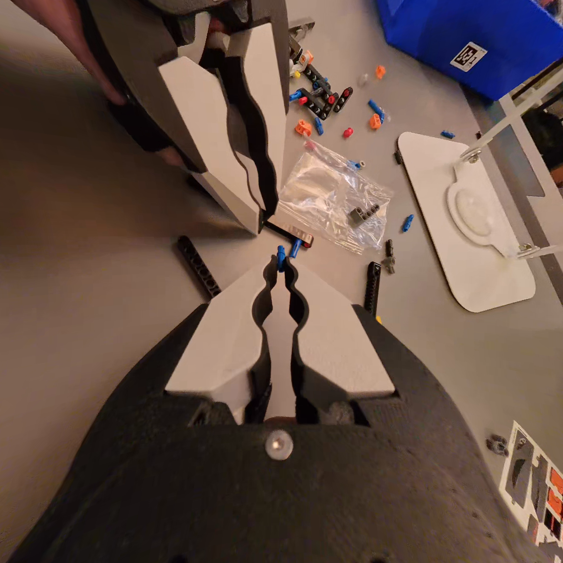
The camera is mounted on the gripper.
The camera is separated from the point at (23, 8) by 3in.
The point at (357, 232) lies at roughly 9in from the camera.
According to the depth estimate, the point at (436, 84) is 15in from the camera.
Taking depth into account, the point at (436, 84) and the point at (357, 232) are 14in apart.
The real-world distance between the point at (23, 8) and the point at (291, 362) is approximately 6in.
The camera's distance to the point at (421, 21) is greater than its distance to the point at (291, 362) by 9in.
